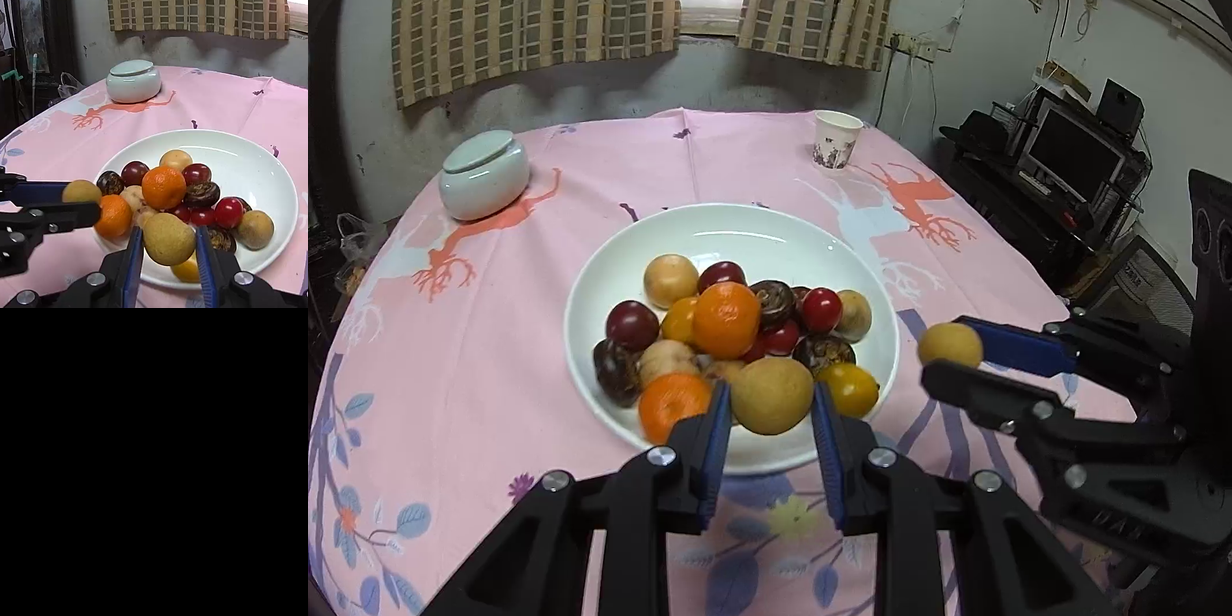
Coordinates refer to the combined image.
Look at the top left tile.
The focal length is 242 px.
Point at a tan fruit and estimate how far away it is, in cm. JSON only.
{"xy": [168, 238], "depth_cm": 11.2}
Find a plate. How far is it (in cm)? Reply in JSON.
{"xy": [268, 166], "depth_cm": 31.7}
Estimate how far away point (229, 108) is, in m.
0.497
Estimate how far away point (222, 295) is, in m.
0.073
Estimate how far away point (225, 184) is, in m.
0.325
